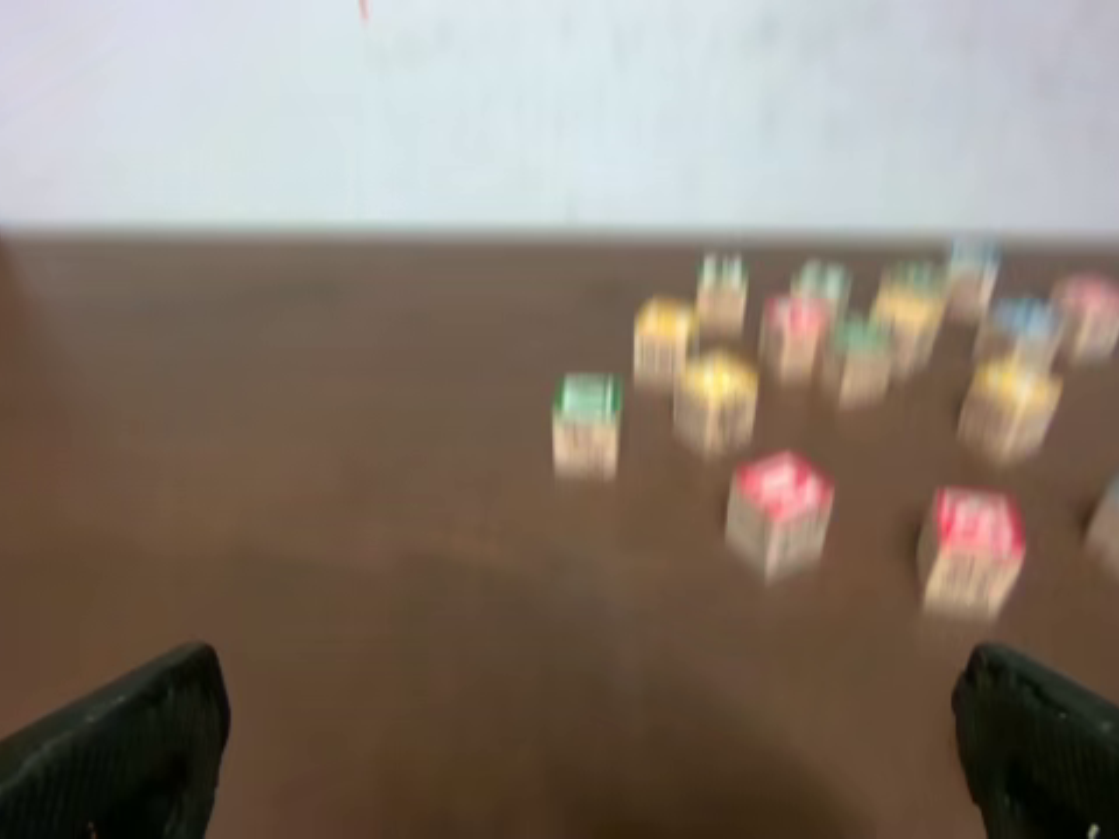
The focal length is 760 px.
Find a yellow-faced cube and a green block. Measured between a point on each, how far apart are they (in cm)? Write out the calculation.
Yellow-faced cube: at (721, 383), depth ~ 36.6 cm
Green block: at (590, 395), depth ~ 35.9 cm
Offset across the image ~ 6.3 cm
Depth offset = 36.6 - 35.9 = 0.7 cm
Distance = sqrt(offset across the image**2 + depth offset**2) = sqrt(6.3**2 + 0.7**2) = 6.3 cm
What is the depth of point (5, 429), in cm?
39.9
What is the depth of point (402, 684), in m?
0.268
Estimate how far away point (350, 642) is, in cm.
28.3
